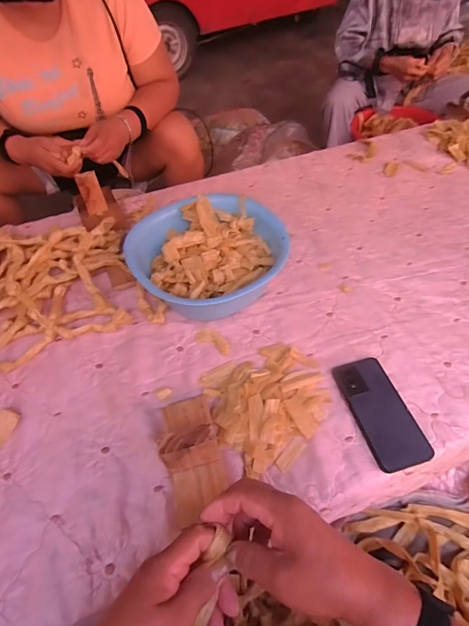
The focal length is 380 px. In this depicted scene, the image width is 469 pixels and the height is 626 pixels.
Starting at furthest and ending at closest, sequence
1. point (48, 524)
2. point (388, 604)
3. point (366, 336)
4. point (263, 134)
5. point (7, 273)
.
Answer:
point (263, 134) → point (7, 273) → point (366, 336) → point (48, 524) → point (388, 604)

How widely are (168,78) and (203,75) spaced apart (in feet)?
5.326

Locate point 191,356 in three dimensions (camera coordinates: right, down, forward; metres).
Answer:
(-0.071, 0.072, 0.642)

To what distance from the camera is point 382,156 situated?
39.09 inches

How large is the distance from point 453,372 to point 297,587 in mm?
448

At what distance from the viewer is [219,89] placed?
7.466ft

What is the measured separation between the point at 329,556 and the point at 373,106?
4.791ft

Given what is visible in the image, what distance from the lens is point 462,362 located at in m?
0.613

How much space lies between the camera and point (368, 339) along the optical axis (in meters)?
0.647

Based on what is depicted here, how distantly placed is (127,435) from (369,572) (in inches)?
14.60

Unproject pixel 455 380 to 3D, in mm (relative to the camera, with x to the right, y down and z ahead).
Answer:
(339, 102, 586)

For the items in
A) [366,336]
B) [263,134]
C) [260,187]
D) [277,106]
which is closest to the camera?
[366,336]

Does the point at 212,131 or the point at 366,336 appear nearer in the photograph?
the point at 366,336

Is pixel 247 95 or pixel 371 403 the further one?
pixel 247 95

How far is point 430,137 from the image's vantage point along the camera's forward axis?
103.5cm

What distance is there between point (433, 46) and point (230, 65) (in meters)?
1.403

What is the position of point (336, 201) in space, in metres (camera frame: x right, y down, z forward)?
(0.238, -0.259, 0.877)

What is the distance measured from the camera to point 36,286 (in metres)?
0.727

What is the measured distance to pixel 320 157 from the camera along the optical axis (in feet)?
3.287

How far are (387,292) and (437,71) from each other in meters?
0.995

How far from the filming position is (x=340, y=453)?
528 millimetres

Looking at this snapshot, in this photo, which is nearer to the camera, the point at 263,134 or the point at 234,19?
the point at 263,134

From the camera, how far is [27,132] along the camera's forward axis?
88.8 centimetres
